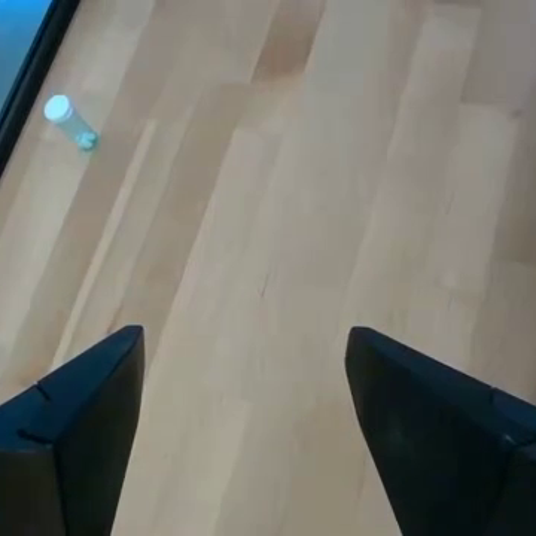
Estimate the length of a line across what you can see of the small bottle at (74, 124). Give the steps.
True size ≈ 6.4 cm
Opposite edges: (49, 99), (94, 145)
Size in the image = √((94 − 49)² + (145 − 99)²) = 64 px
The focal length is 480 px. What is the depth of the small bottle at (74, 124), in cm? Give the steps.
Distance from the camera = focal length × true size ÷ size in the image = 480 × 6.4 ÷ 64 = 48.0 cm
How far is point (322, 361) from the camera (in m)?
0.38
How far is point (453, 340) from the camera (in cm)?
35.9
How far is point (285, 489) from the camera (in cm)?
36.2
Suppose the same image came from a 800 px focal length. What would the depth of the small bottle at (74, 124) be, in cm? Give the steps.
Distance from the camera = focal length × true size ÷ size in the image = 800 × 6.4 ÷ 64 = 80.0 cm
